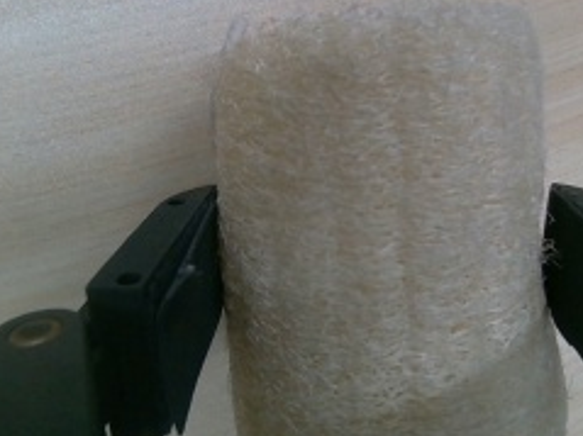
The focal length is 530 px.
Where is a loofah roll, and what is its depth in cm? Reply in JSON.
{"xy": [384, 249], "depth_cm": 6.5}
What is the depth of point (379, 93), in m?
0.062
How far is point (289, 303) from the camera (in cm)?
6.9
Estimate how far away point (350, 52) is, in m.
0.062
